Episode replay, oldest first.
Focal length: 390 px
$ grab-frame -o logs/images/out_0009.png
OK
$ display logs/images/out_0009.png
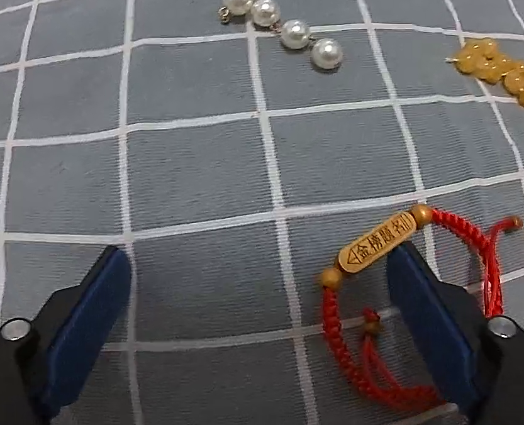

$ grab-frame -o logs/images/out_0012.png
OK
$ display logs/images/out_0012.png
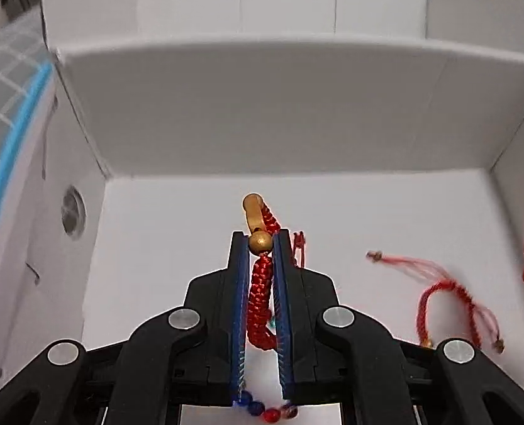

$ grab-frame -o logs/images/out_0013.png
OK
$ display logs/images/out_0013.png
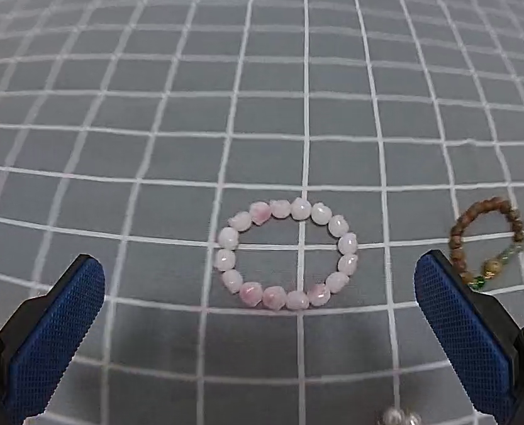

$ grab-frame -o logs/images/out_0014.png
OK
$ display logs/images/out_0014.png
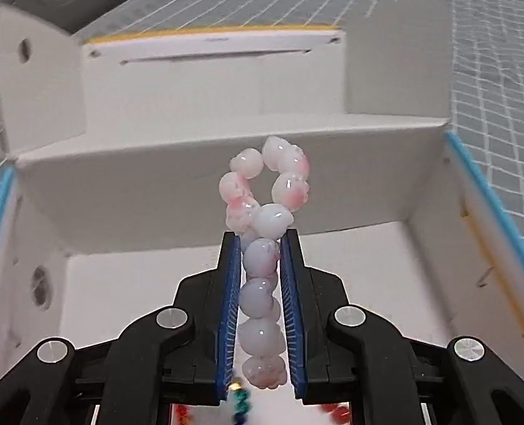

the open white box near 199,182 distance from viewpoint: 280 millimeters
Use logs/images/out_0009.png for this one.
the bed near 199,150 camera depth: 125 millimeters
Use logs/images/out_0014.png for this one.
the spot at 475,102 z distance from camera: 533 millimeters
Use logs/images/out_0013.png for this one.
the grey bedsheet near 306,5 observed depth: 309 millimeters
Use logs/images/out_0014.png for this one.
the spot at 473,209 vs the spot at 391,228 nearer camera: the spot at 473,209
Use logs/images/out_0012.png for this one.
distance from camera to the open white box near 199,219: 272 millimeters
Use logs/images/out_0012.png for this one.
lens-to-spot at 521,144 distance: 252 millimeters
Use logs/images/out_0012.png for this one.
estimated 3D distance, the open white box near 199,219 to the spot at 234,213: 25 millimeters
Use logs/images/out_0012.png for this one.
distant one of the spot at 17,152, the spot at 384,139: the spot at 384,139
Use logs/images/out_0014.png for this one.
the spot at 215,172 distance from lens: 275 millimeters
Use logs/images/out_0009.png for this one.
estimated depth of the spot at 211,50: 137 millimeters
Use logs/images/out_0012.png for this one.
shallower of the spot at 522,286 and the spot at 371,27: the spot at 522,286
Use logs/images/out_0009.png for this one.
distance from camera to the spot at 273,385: 104 millimeters
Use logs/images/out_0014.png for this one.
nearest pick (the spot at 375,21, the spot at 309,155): the spot at 309,155
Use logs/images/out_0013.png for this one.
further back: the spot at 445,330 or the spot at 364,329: the spot at 364,329
